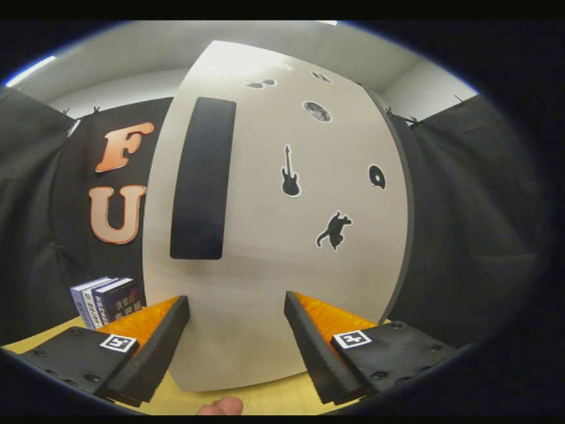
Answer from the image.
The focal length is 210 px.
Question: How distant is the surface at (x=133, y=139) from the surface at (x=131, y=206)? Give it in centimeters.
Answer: 38.4

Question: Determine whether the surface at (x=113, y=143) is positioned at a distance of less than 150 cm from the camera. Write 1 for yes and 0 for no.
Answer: 1

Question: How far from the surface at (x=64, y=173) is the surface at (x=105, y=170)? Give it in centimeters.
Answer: 35.5

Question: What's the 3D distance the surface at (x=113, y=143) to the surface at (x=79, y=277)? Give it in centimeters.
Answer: 80.8

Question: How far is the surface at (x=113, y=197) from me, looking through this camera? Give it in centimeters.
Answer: 70.2

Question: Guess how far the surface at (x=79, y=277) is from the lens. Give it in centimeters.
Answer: 62.6

